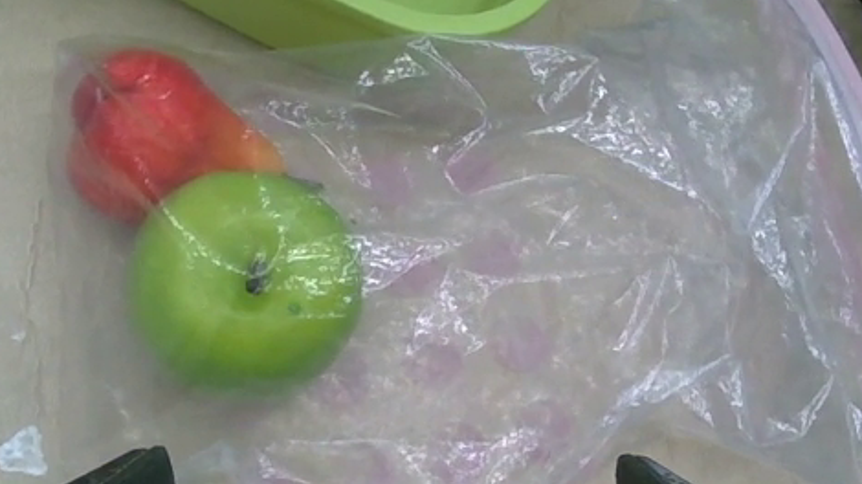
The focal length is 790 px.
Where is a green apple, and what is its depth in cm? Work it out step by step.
Position in the image: (244, 286)
Edges: (131, 280), (362, 280)
Size in pixels = 362 - 131 = 231 px
True size: about 7.2 cm
Distance from the camera = focal length * true size / size in pixels = 790 * 7.2 / 231 = 24.6 cm
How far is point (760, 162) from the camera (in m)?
0.294
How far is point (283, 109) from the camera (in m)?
0.282
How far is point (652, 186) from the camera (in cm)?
28.5
